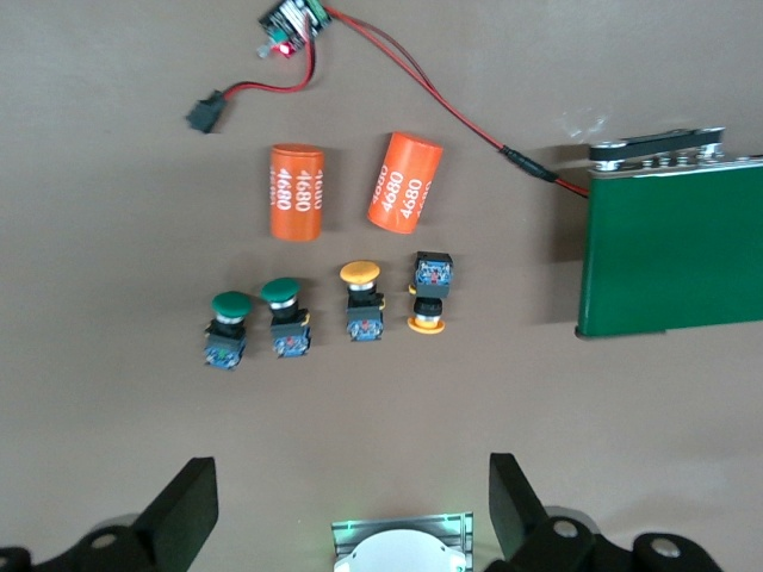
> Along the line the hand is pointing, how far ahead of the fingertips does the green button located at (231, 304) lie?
30.3 cm
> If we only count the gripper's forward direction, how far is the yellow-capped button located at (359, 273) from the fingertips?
29.1 cm
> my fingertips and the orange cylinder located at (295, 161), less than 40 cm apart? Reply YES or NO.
YES
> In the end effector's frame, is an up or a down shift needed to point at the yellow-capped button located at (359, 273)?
up
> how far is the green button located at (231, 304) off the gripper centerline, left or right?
left 14.4 cm
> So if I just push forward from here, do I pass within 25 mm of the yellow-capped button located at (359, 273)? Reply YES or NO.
NO
